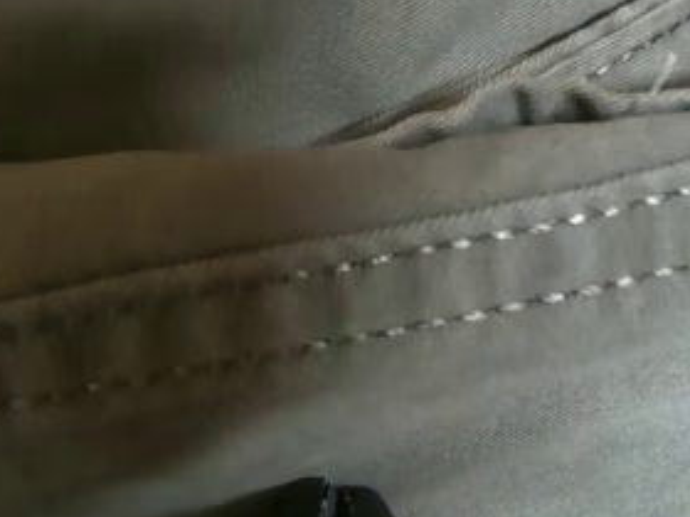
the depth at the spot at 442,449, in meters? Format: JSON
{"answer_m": 0.097}
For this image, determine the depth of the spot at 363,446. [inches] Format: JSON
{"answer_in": 3.7}
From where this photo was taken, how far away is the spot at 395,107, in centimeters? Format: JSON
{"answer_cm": 9.8}
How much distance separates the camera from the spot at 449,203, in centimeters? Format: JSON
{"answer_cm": 9.5}
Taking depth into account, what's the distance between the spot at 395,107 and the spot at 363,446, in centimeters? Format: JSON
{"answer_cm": 4.1}
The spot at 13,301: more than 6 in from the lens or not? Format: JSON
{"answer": false}
